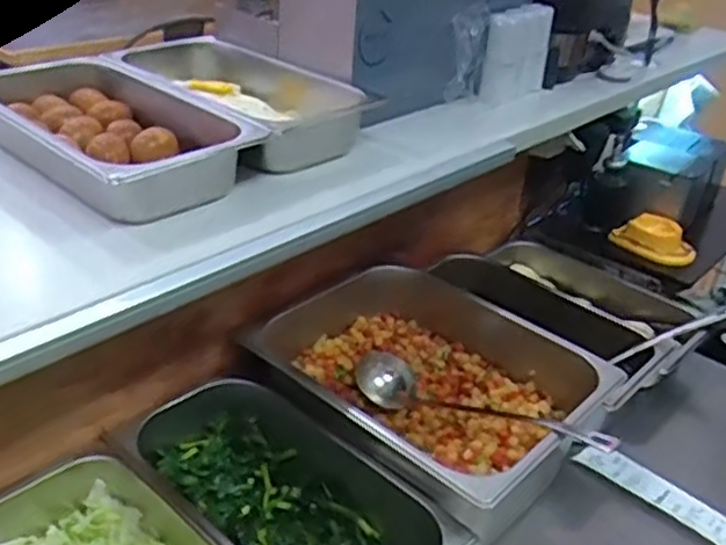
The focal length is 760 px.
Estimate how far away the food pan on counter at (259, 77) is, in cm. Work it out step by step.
Edges: (109, 57), (355, 142)
True size ≈ 29.2 cm
Size in the image = √((355 - 109)² + (142 - 57)²) = 260 px
Depth = focal length × true size / size in the image = 760 × 29.2 / 260 = 85.4 cm
